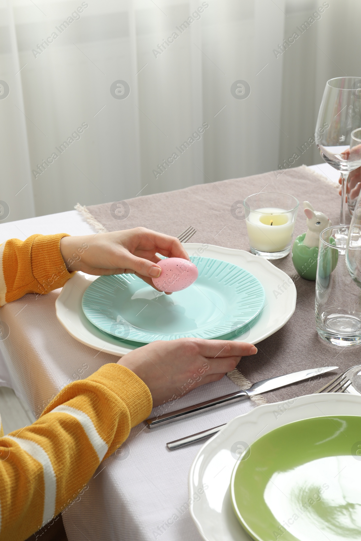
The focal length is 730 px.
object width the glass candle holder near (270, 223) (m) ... 0.087
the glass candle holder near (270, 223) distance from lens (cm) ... 95.0
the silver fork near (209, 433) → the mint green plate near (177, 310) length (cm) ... 19.3
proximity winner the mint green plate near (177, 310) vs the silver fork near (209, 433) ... silver fork
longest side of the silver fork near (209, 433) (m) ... 0.202
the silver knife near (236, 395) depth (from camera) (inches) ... 28.2
